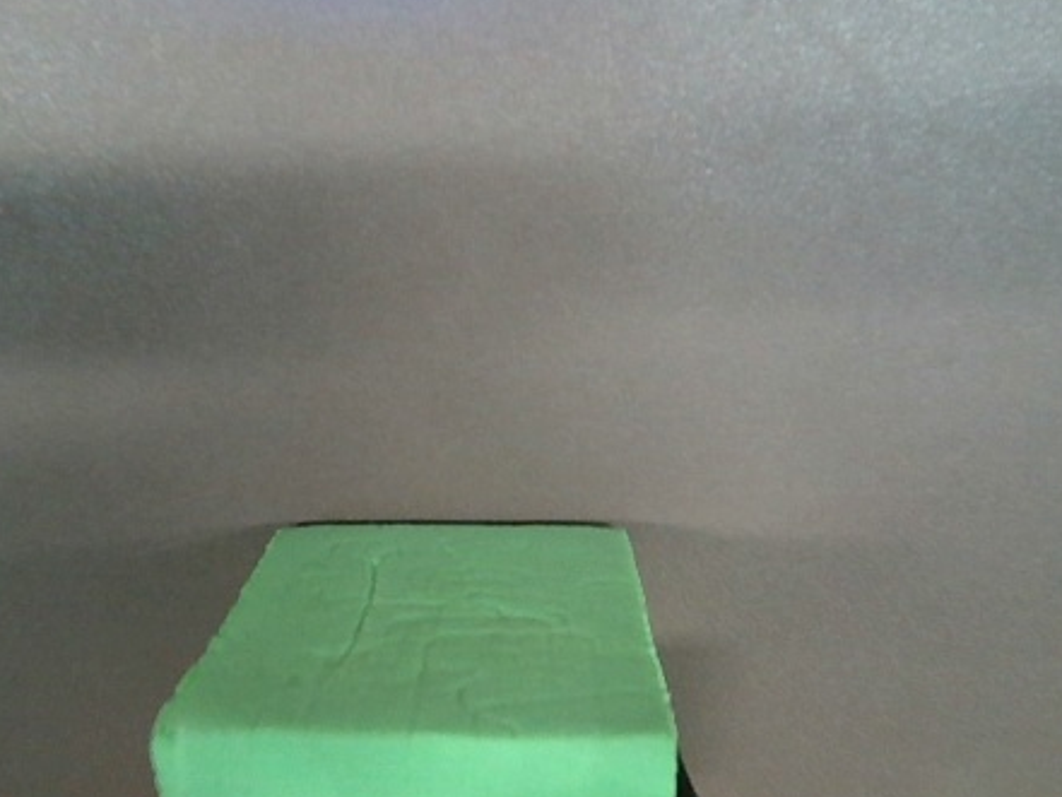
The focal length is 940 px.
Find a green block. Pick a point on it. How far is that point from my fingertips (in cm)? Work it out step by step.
Where the fingertips would meet: pixel (457, 750), depth ~ 16.4 cm
Green block: pixel (420, 742), depth ~ 10.1 cm
Ahead = object depth - fingertip depth = 10.1 - 16.4 = -6.3 cm
Right of the fingertips ~ 0.0 cm
Down from the fingertips ~ -2.4 cm
Distance = sqrt(ahead**2 + right**2 + down**2) = sqrt((-6.3)**2 + 0.0**2 + (-2.4)**2) = 6.7 cm
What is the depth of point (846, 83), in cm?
14.1
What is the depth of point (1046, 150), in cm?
14.3
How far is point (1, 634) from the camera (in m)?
0.16
